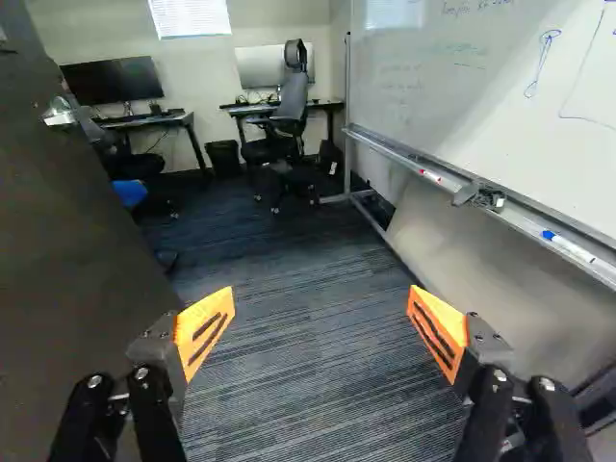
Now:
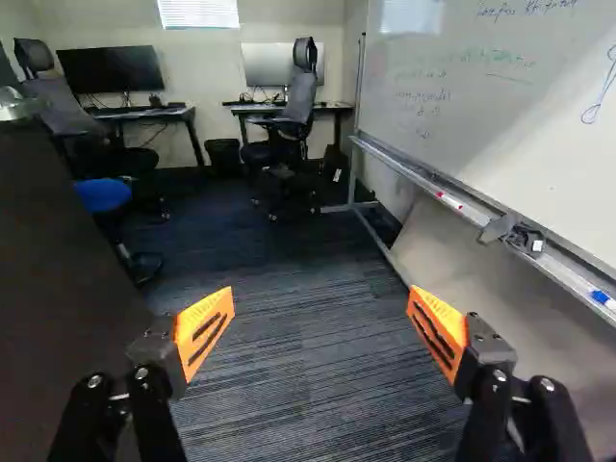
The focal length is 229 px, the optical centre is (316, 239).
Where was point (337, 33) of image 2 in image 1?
[324, 33]
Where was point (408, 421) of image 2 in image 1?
[407, 369]
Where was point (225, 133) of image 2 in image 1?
[224, 135]
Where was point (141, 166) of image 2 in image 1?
[147, 170]
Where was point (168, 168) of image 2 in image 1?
[173, 172]
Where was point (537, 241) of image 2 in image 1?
[500, 199]
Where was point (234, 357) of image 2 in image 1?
[250, 330]
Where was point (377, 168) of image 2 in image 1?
[370, 158]
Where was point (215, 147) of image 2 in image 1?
[214, 149]
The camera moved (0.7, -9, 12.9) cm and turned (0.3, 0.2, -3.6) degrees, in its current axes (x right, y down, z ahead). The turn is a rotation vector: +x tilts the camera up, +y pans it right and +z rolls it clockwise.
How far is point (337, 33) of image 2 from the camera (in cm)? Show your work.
Match in image 1: (324, 33)
Lens distortion: small
Without the rotation = (324, 33) rotated by (-0.3, -0.2, 3.6) degrees = (336, 36)
Parallax in y = 36 - 33 = 3 px, too small to triangulate
Depth: about 240.4 cm
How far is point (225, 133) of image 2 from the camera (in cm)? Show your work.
Match in image 1: (224, 135)
Lens distortion: small
Without the rotation = (224, 135) rotated by (-0.3, -0.2, 3.6) degrees = (230, 131)
Parallax in x = 230 - 225 = 5 px, too small to triangulate
Depth: about 271.9 cm
